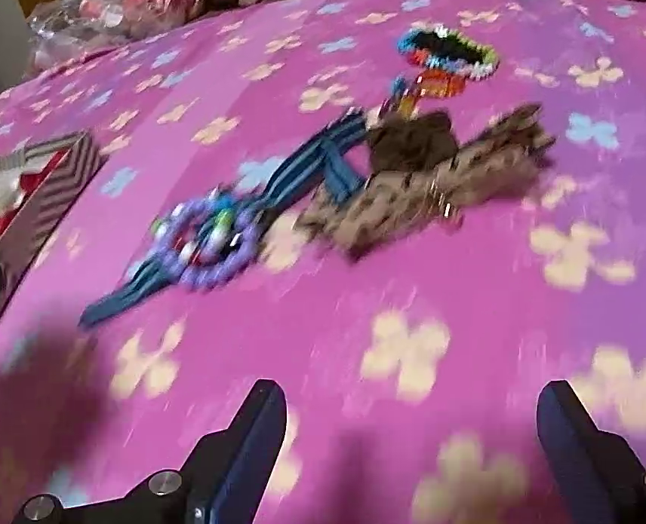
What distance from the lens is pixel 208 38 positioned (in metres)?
0.595

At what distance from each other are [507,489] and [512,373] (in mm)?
48

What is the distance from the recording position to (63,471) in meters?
0.194

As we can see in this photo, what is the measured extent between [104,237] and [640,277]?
339 millimetres

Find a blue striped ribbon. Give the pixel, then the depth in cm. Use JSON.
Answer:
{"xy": [310, 166], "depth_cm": 27.9}

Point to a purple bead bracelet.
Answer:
(208,241)

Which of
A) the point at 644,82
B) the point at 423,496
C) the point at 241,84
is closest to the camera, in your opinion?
the point at 423,496

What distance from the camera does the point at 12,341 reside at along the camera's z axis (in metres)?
0.272

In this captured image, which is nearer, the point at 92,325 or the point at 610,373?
the point at 610,373

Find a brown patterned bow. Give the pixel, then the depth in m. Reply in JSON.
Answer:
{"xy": [438, 181], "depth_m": 0.232}

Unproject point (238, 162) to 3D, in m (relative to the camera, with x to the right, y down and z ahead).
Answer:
(-0.062, -0.071, 0.329)

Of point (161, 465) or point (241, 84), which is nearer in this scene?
point (161, 465)

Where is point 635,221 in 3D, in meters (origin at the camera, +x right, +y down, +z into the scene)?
(0.159, -0.022, 0.200)

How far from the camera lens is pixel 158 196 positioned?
0.330 m

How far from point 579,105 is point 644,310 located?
0.582ft

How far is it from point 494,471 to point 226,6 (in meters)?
0.966

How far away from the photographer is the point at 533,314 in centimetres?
18.4

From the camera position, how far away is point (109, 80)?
613 mm

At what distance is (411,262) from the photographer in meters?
0.223

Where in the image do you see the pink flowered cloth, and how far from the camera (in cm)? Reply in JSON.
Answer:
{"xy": [627, 158], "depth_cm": 23.1}

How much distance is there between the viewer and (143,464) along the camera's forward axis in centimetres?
18.7
